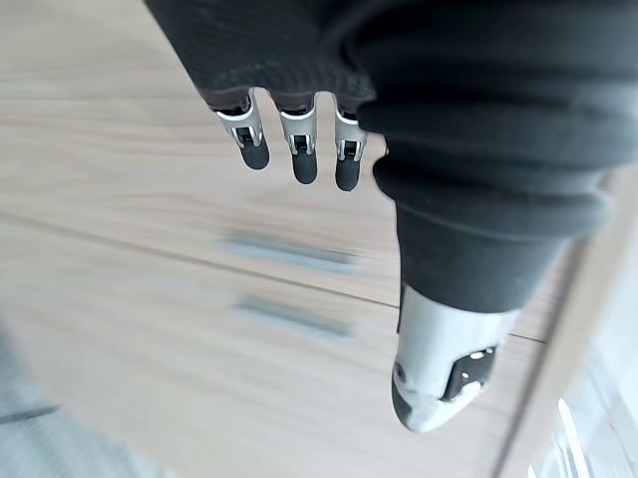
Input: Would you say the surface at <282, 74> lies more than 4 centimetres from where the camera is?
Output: Yes.
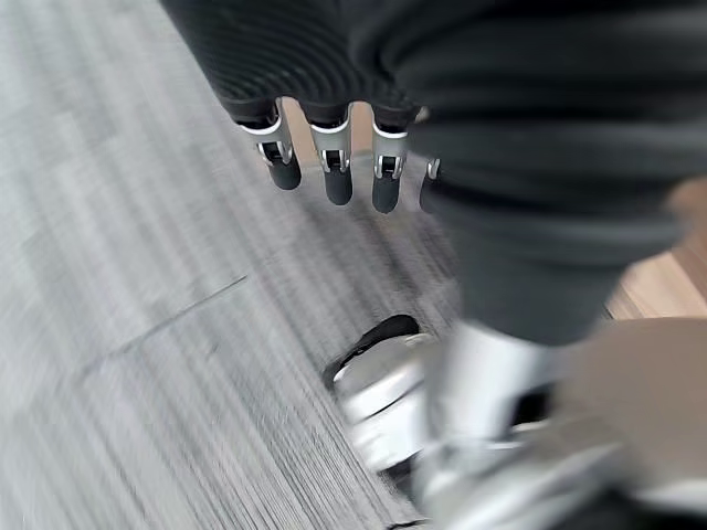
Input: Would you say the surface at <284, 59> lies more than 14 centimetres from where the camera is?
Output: No.
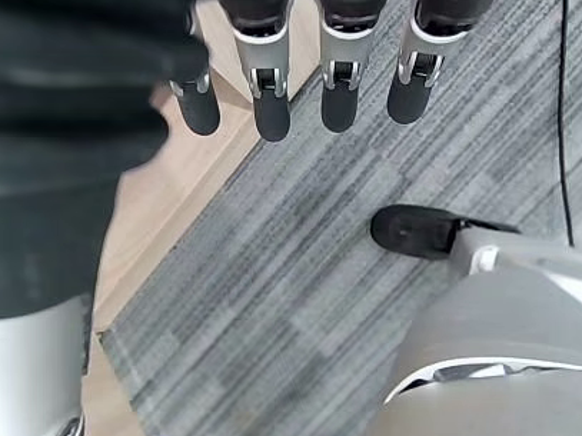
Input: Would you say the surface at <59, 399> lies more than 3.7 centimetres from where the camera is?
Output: Yes.
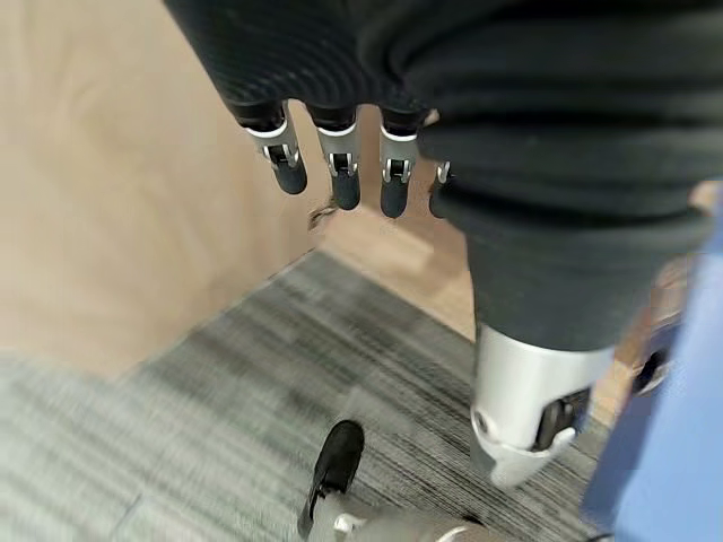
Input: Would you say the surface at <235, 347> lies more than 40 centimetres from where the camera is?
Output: Yes.
